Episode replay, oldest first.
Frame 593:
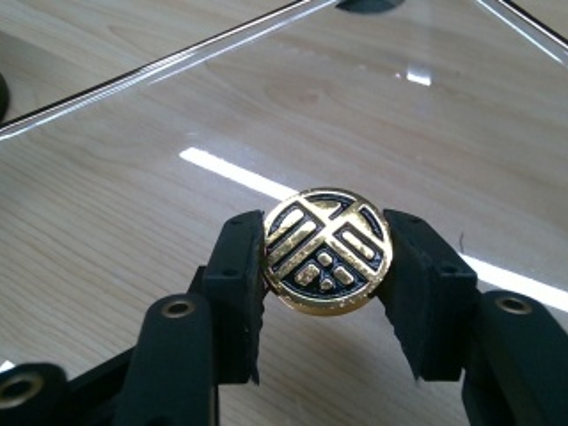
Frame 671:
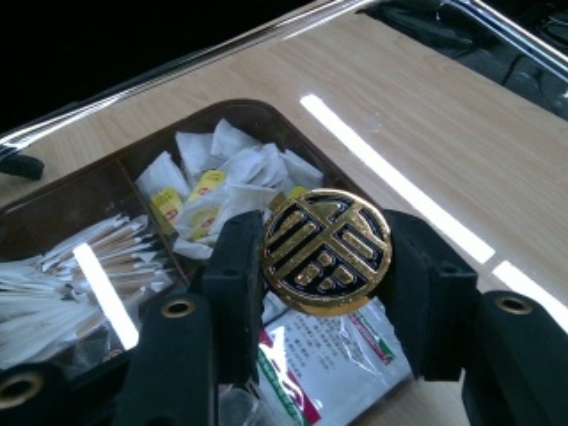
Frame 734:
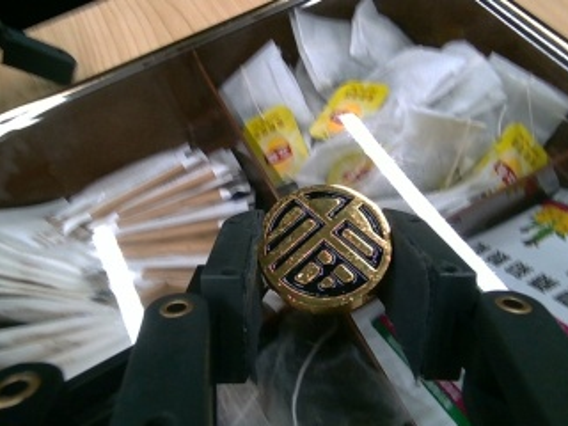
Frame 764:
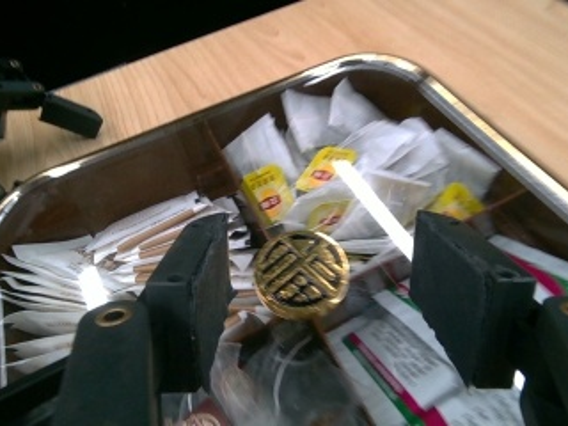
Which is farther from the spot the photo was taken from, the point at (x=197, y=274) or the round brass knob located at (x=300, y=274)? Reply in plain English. Comparing the round brass knob located at (x=300, y=274) and the point at (x=197, y=274), the more distant object is the round brass knob located at (x=300, y=274).
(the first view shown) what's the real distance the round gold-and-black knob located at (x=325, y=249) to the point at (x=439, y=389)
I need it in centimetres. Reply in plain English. Between the round gold-and-black knob located at (x=325, y=249) and the point at (x=439, y=389), the distance is 7.1 cm.
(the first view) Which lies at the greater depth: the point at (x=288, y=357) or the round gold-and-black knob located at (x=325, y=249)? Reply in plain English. Comparing the point at (x=288, y=357) with the round gold-and-black knob located at (x=325, y=249), the object at greater depth is the point at (x=288, y=357).
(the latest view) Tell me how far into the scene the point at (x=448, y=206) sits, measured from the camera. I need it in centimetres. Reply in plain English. The camera sees the point at (x=448, y=206) at a depth of 20.0 cm.
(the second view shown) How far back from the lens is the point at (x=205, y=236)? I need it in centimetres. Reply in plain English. The range from the camera to the point at (x=205, y=236) is 27.0 cm.
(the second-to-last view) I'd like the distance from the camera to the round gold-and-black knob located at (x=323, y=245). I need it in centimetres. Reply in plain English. The z-distance from the camera to the round gold-and-black knob located at (x=323, y=245) is 9.2 cm.
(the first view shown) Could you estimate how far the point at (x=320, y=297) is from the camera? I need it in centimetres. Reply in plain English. The point at (x=320, y=297) is at a depth of 8.7 cm.
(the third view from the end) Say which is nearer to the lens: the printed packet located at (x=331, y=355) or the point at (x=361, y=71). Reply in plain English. Measured from the camera, the closer of the printed packet located at (x=331, y=355) and the point at (x=361, y=71) is the printed packet located at (x=331, y=355).
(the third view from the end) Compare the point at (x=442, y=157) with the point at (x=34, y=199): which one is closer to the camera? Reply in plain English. Of the point at (x=442, y=157) and the point at (x=34, y=199), nearest the camera position is the point at (x=34, y=199).
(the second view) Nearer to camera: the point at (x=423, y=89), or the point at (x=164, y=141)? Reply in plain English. In the comparison between the point at (x=423, y=89) and the point at (x=164, y=141), the closer to the camera is the point at (x=164, y=141).
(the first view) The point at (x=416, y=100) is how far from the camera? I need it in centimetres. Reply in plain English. From the look of it, the point at (x=416, y=100) is 18.9 cm from the camera.
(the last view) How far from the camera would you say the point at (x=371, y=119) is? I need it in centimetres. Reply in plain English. The range from the camera to the point at (x=371, y=119) is 24.0 cm.
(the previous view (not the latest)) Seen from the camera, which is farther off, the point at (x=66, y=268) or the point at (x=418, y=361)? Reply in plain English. Between the point at (x=66, y=268) and the point at (x=418, y=361), the greater distance from the camera belongs to the point at (x=66, y=268).
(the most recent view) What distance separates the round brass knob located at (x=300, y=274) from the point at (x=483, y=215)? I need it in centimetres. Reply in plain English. The point at (x=483, y=215) lies at a distance from the round brass knob located at (x=300, y=274) of about 10.8 cm.
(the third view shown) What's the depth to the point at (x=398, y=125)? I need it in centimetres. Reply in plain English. The range from the camera to the point at (x=398, y=125) is 14.4 cm.
